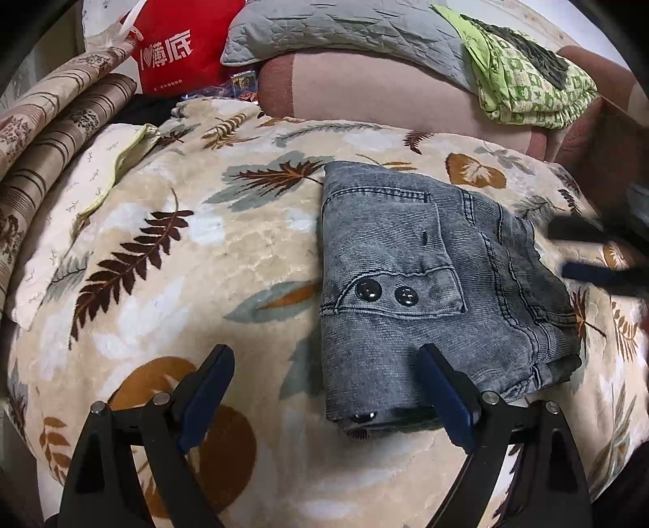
Query: How far does the pants at (426, 284) lie from the point of view of this shot? A rough figure will do.
Result: 14cm
Query: How much further from the lens than pixel (317, 427) is pixel (178, 89)? A rough figure will do.
Result: 28cm
Query: Is pixel (175, 178) nearer the camera than pixel (465, 326) is? Return a boolean.
Result: false
